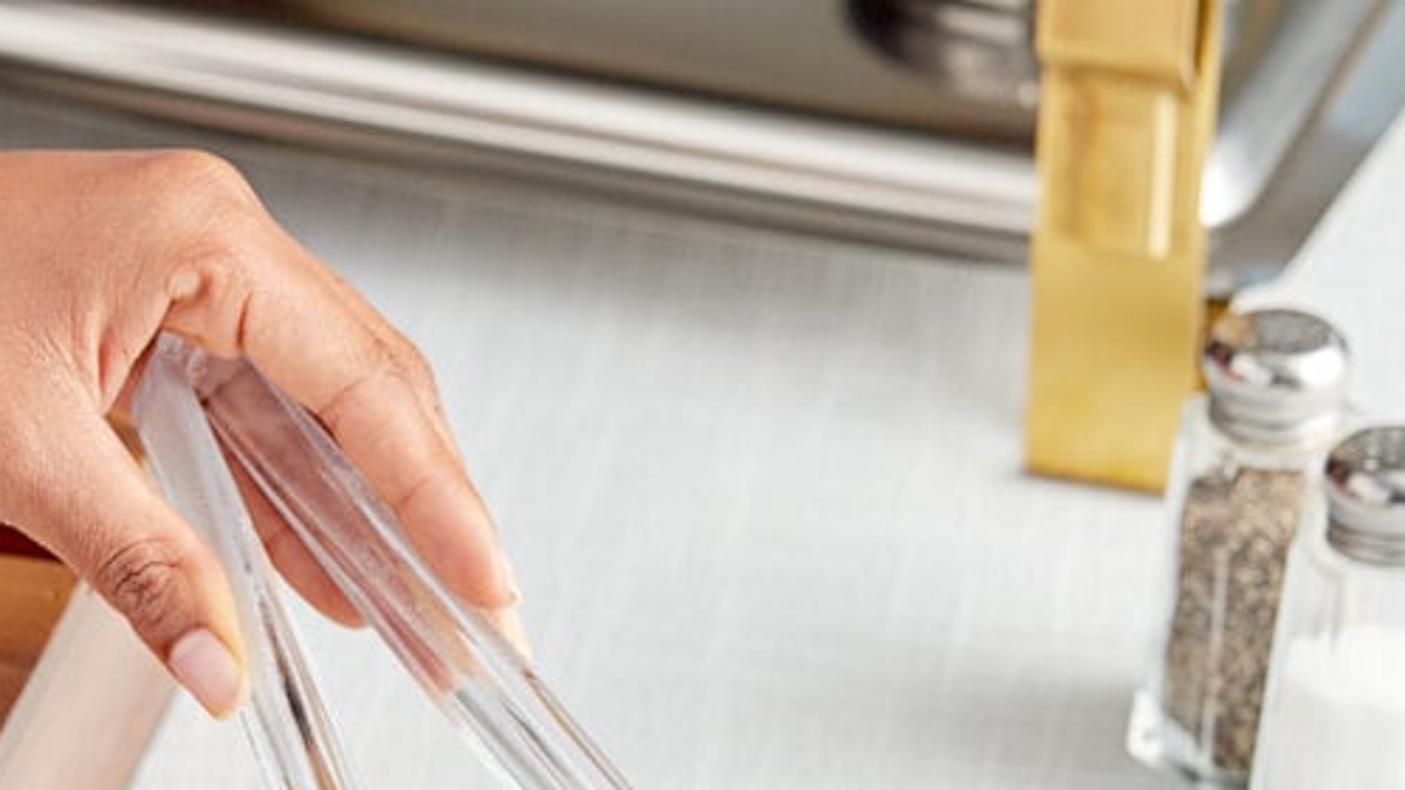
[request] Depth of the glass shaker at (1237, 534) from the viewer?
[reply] 110.8 centimetres.
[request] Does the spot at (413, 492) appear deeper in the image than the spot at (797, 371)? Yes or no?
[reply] No.
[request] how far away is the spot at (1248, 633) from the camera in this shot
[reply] 111.6 centimetres.
